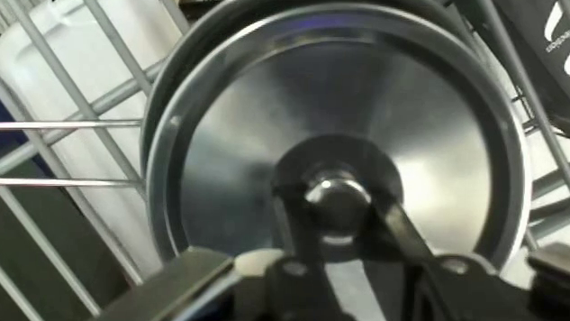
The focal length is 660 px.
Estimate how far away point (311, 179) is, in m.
0.18
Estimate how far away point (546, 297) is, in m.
0.12
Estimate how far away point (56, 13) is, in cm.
59.0
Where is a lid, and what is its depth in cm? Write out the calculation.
Pixel: (345, 87)
Edge pixels: (158, 126), (522, 138)
Size in pixels = √((522 - 158)² + (138 - 126)²) = 364 px
Physical size ≈ 10.0 cm
Distance from the camera = focal length × physical size / size in pixels = 660 × 10.0 / 364 = 18.1 cm
